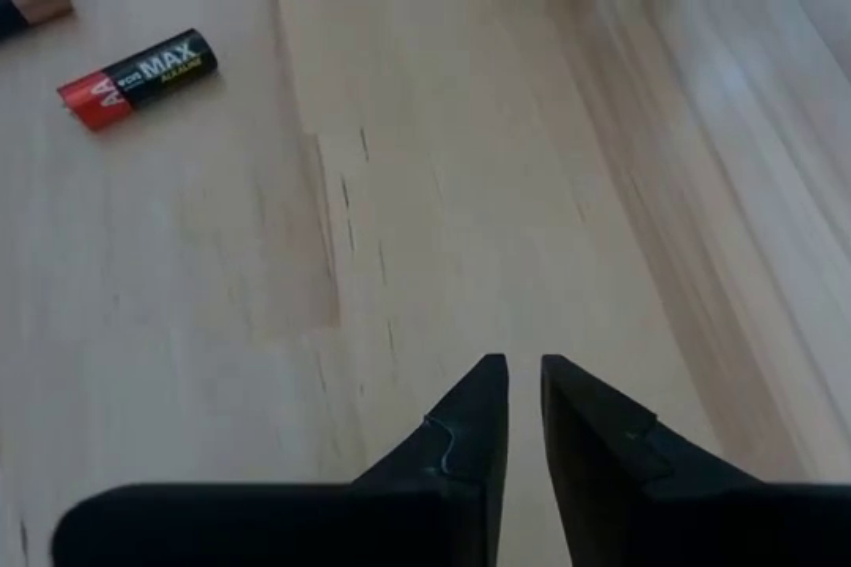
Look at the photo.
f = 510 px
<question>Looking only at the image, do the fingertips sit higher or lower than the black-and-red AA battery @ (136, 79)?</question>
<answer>lower</answer>
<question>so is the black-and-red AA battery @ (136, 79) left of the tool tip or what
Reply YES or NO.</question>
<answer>YES</answer>
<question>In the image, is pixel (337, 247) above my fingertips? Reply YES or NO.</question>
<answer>YES</answer>
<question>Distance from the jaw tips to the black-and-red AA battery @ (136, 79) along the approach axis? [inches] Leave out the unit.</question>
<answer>3.4</answer>
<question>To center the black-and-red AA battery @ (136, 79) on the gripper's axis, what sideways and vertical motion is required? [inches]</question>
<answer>left: 4.9, then up: 2.4</answer>
